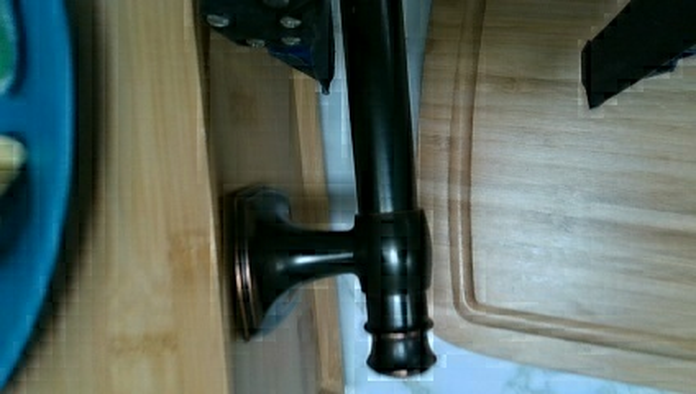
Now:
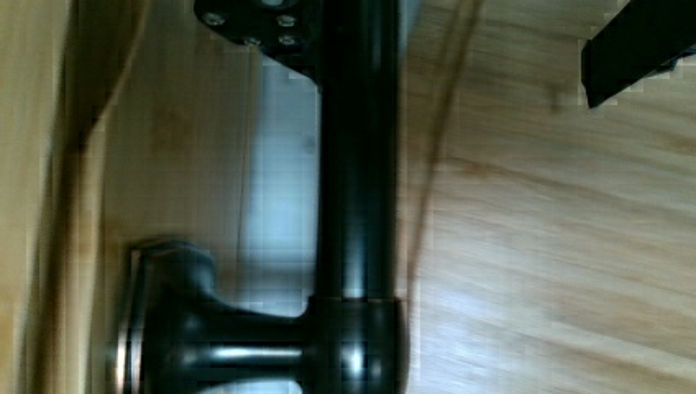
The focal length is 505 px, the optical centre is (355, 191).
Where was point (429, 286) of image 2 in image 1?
[484, 188]
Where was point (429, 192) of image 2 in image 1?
[473, 110]
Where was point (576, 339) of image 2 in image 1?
[616, 214]
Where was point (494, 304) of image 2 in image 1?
[541, 195]
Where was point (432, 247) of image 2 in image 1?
[482, 156]
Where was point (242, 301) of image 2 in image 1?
[333, 222]
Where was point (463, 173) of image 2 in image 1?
[501, 88]
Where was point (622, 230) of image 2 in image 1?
[651, 115]
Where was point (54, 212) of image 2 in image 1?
[211, 175]
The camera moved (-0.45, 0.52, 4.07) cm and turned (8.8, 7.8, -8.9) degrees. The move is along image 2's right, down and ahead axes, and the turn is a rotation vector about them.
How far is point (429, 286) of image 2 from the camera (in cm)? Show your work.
In image 1: (484, 188)
Lens distortion: small
Without the rotation = (484, 188) rotated by (-8.8, -7.8, 8.9) degrees = (407, 280)
Disparity in x = 407 - 429 = -22 px
Pixels from centre = 407 - 355 = 52 px
Depth = (focal length · move right - pixels from centre · move ahead) / disparity = (505 · (-0.45) - 52 · 4.07) / (-22) = (-227.25 - 211.64) / (-22) = -438.89 / (-22) = 19.9 cm
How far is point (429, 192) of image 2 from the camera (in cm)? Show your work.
In image 1: (473, 110)
Lens distortion: small
Without the rotation = (473, 110) rotated by (-8.8, -7.8, 8.9) degrees = (406, 202)
Disparity in x = 406 - 429 = -23 px
Pixels from centre = 406 - 355 = 51 px
Depth = (focal length · move right - pixels from centre · move ahead) / disparity = (505 · (-0.45) - 51 · 4.07) / (-23) = (-227.25 - 207.57) / (-23) = -434.82 / (-23) = 18.9 cm
